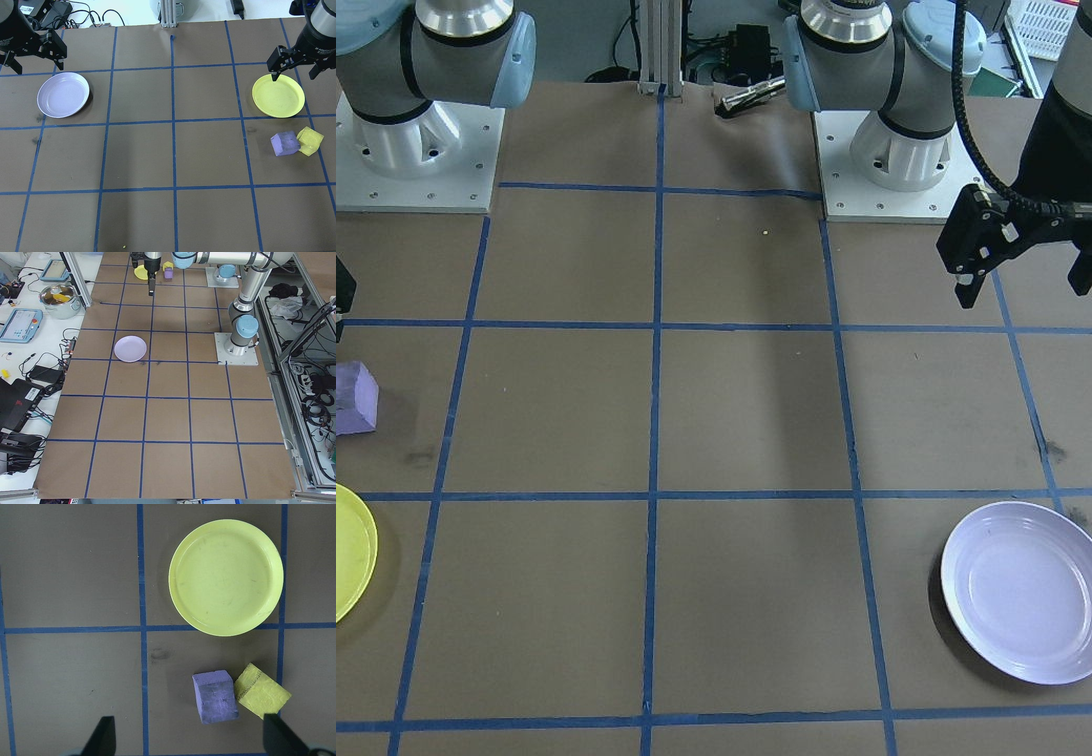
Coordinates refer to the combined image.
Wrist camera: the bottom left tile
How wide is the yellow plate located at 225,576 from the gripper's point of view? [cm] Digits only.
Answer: 18.5
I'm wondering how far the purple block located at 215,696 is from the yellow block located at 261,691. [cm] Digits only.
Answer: 7.1
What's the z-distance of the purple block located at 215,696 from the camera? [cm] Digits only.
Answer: 36.9
